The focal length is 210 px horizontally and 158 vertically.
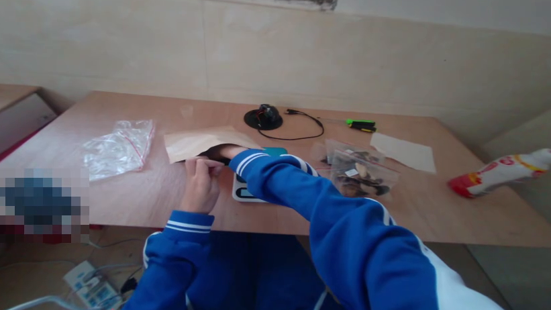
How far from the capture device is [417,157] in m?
0.671

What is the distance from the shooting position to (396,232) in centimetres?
23.1

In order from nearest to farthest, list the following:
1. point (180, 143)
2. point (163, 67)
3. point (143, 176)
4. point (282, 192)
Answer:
point (282, 192) < point (180, 143) < point (143, 176) < point (163, 67)

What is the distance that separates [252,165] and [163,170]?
280 mm

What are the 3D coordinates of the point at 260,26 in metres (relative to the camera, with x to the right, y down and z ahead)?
(-0.038, -0.428, 0.478)

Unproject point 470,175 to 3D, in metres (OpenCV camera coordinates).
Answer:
(0.439, 0.056, 0.554)

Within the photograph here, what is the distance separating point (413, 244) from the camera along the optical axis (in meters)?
0.232

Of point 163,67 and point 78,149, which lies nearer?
point 78,149

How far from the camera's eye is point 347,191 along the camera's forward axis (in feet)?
1.696

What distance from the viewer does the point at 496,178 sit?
50.2 centimetres

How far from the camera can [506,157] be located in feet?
1.615

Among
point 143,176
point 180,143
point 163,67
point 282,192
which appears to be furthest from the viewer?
point 163,67

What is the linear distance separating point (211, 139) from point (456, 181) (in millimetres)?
597

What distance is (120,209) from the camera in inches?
16.29

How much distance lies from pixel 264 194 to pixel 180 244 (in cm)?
14.0

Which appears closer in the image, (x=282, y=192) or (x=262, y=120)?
(x=282, y=192)

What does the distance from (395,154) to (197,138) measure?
0.555 meters

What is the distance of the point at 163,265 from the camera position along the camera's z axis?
0.288 meters

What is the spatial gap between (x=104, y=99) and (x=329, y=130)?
75.3 cm

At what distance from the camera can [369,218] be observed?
24.0 centimetres

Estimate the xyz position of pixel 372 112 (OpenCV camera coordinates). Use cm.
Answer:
(34.5, -20.8, 79.5)

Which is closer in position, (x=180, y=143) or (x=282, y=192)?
(x=282, y=192)

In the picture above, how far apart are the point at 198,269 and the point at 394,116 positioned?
82.3 centimetres
